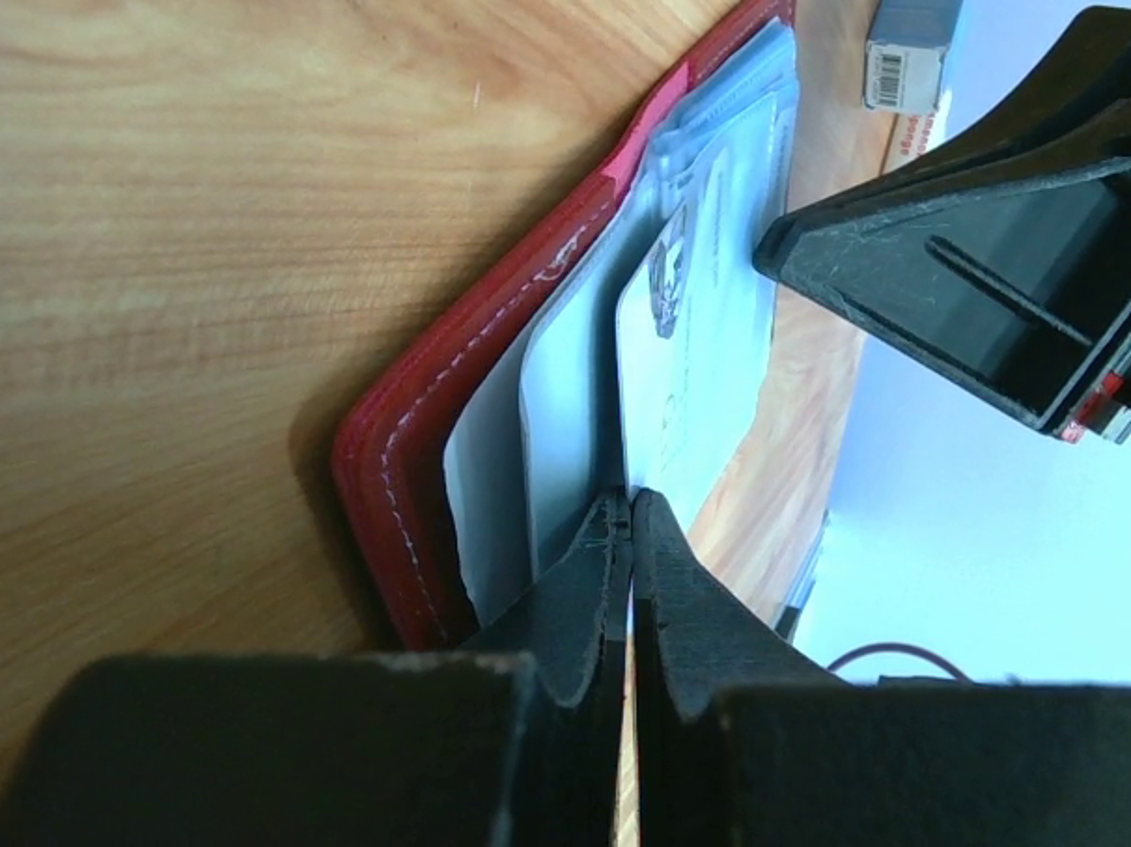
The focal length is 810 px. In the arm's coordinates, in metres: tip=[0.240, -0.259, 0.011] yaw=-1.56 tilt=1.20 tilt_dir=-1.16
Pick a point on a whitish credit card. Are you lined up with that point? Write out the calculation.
Whitish credit card: pixel (680, 372)
Going straight down, the gripper lands at: (586, 491)
Gap right in the image: about 0.018 m
Gap up in the image: about 0.019 m
Image right, in the arm's axes = (cos(yaw), sin(yaw)) = (cos(-1.56), sin(-1.56)) = (0.011, -1.000)
Image up, in the arm's axes = (-sin(yaw), cos(yaw)) = (1.000, 0.011)
Move = gap right * image right + gap up * image up = 0.018 * (0.011, -1.000) + 0.019 * (1.000, 0.011) = (0.019, -0.018) m
New position = tip + move = (0.240, -0.259) + (0.019, -0.018) = (0.259, -0.277) m
Length of the move = sqrt(0.019^2 + (-0.018)^2) = 0.026 m
Lined up (within 0.02 m)? 0.026 >= 0.02, so no
